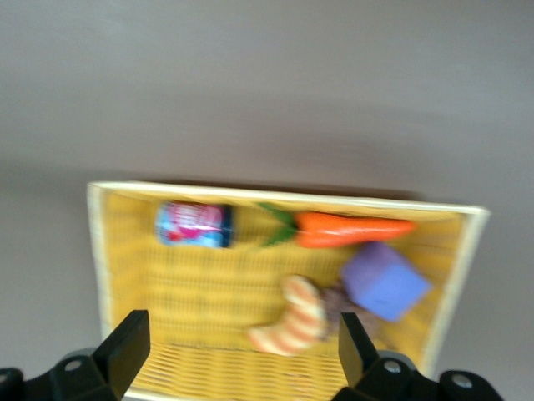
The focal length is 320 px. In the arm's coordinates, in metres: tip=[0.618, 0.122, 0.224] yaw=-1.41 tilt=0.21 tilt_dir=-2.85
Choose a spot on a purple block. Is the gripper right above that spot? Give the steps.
Purple block: pixel (384, 281)
Going straight down, the gripper lands at: (251, 201)
Offset right in the image: about 0.140 m
Offset up in the image: about -0.085 m
Image right, in the arm's axes = (cos(yaw), sin(yaw)) = (cos(-1.41), sin(-1.41)) = (0.160, -0.987)
Image up, in the arm's axes = (-sin(yaw), cos(yaw)) = (0.987, 0.160)
Move = offset right * image right + offset up * image up = 0.140 * (0.160, -0.987) + (-0.085) * (0.987, 0.160) = (-0.061, -0.152) m
New position = tip + move = (0.618, 0.122) + (-0.061, -0.152) = (0.557, -0.030) m
Distance to move = sqrt((-0.061)^2 + (-0.152)^2) = 0.164 m
Lined up (within 0.02 m)? 0.164 >= 0.02, so no
